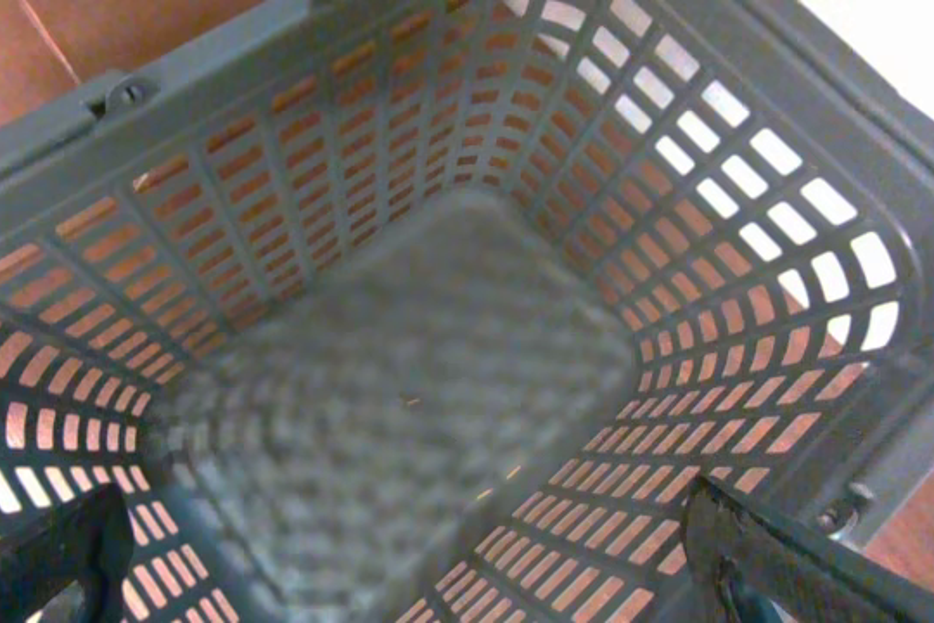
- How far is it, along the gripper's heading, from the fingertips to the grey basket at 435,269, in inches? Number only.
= 14.5
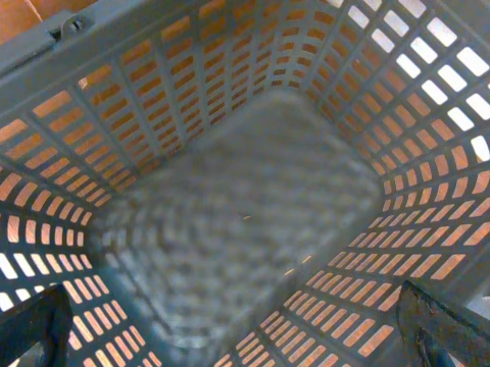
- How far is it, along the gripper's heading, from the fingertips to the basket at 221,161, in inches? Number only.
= 13.7
